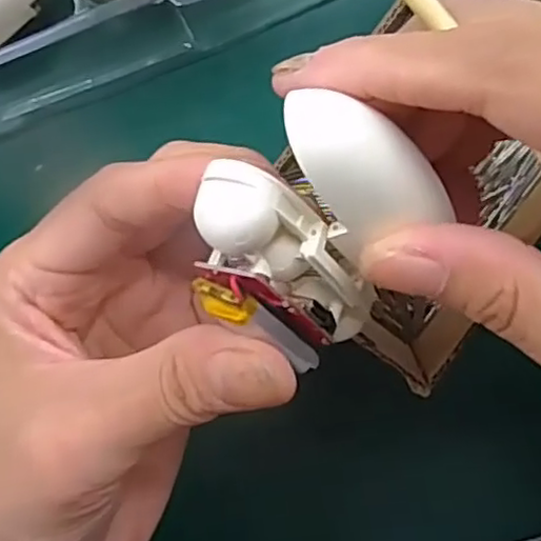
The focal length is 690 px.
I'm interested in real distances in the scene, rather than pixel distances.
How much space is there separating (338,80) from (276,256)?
3.9cm

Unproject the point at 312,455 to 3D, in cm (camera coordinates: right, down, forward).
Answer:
(1.8, 8.1, 34.5)

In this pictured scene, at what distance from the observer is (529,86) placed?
0.387 feet

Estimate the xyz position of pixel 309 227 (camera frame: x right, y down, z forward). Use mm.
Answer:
(8, -10, 144)

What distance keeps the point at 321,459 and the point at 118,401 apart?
20.4 centimetres

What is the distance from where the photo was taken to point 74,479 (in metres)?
0.158

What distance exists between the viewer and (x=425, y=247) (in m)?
0.138

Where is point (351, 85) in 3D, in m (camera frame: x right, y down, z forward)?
(0.016, -0.037, 0.133)

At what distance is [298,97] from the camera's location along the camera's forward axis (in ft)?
0.427

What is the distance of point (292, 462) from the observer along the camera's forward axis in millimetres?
342

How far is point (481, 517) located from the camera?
0.347m

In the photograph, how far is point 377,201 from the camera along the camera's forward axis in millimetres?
138

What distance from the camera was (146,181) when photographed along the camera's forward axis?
15.7cm

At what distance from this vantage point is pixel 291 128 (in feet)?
0.419

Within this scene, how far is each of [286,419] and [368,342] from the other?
13.2 centimetres
